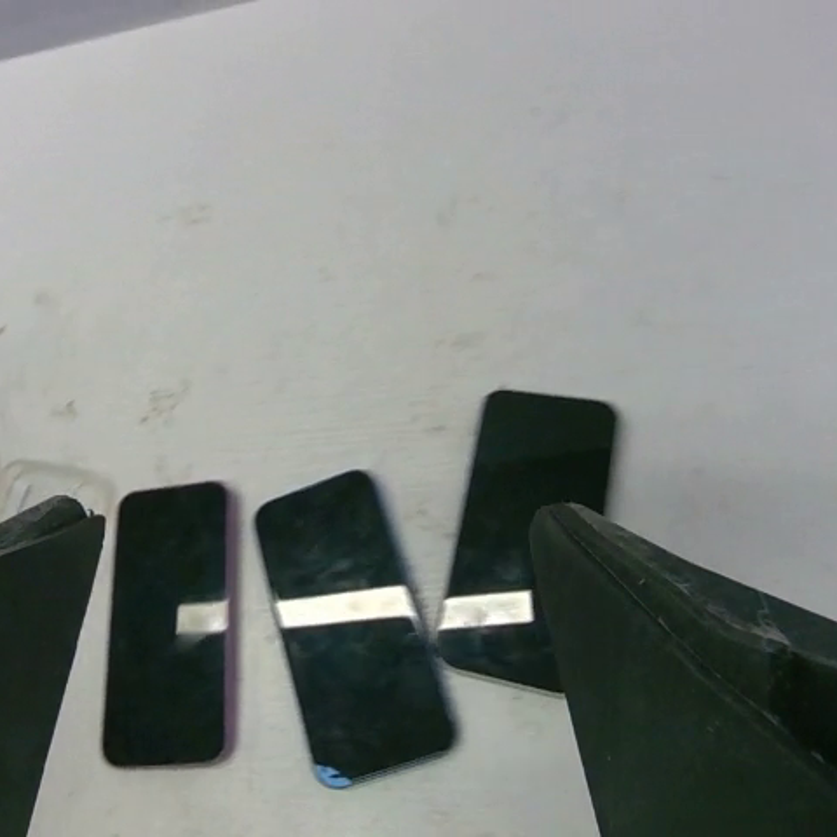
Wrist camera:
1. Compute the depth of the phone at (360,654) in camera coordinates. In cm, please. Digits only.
37.0
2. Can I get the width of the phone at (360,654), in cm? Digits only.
6.9
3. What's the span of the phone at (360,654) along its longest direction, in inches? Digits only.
5.7
